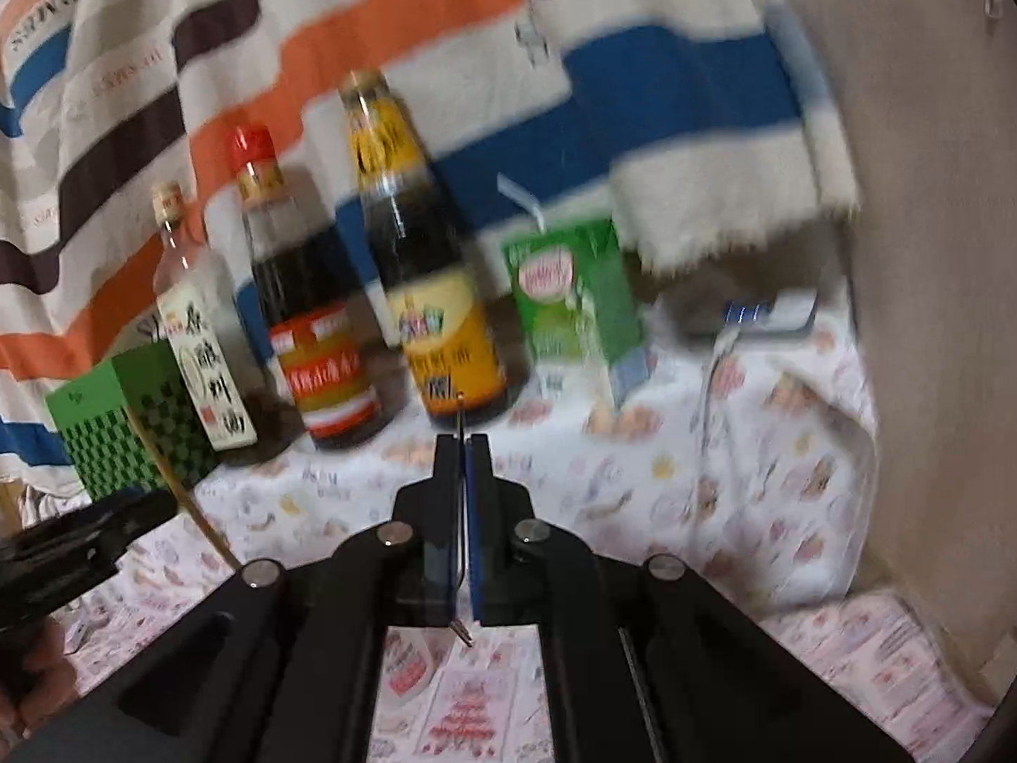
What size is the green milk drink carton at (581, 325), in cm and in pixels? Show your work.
True size ≈ 10.2 cm
Opposite edges: (554, 228), (603, 399)
Apparent size = √((603 − 554)² + (399 − 228)²) = 178 px
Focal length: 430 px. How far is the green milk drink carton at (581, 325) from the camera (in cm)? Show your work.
Distance from the camera = focal length × true size / apparent size = 430 × 10.2 / 178 = 24.6 cm
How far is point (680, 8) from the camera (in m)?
0.169
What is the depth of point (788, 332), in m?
0.215
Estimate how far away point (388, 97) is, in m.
0.252
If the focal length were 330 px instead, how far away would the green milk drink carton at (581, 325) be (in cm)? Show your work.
Distance from the camera = focal length × true size / apparent size = 330 × 10.2 / 178 = 18.9 cm
